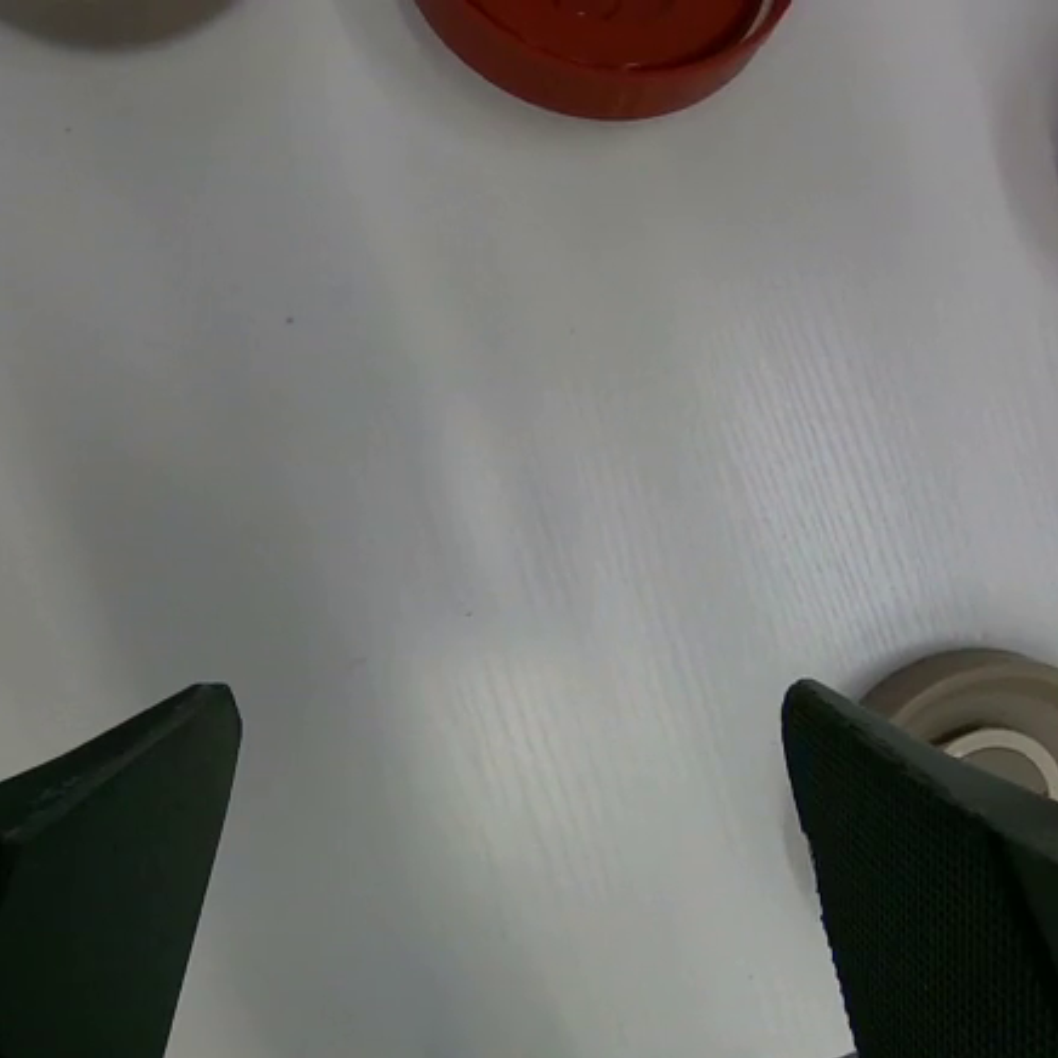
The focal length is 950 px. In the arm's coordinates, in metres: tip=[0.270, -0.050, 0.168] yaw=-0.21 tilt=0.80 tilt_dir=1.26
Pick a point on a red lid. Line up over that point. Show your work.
Red lid: pixel (588, 59)
Where the gripper would land: (457, 609)
Offset right in the picture ~ 0.035 m
Offset up in the picture ~ 0.152 m
Picture right, in the arm's axes = (cos(yaw), sin(yaw)) = (cos(-0.21), sin(-0.21)) = (0.978, -0.208)
Picture up, in the arm's axes = (-sin(yaw), cos(yaw)) = (0.208, 0.978)
Move = offset right * picture right + offset up * picture up = 0.035 * (0.978, -0.208) + 0.152 * (0.208, 0.978) = (0.066, 0.141) m
New position = tip + move = (0.270, -0.050) + (0.066, 0.141) = (0.336, 0.091) m
Length of the move = sqrt(0.066**2 + 0.141**2) = 0.156 m
Lined up already (within 0.02 m)? 0.156 >= 0.02, so no
